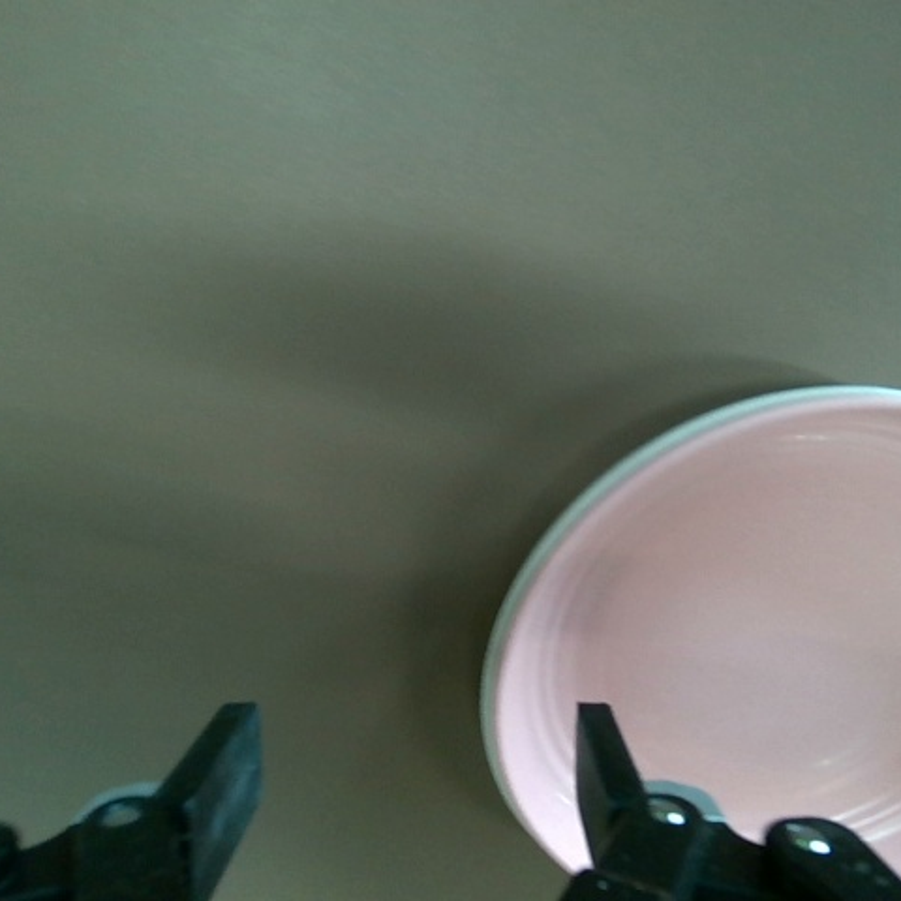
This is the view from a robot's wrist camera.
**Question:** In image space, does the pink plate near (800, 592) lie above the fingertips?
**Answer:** yes

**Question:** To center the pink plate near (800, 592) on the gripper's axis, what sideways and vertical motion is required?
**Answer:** right: 12.3 cm and up: 1.1 cm

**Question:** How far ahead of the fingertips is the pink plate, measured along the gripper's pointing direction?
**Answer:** about 7.8 cm

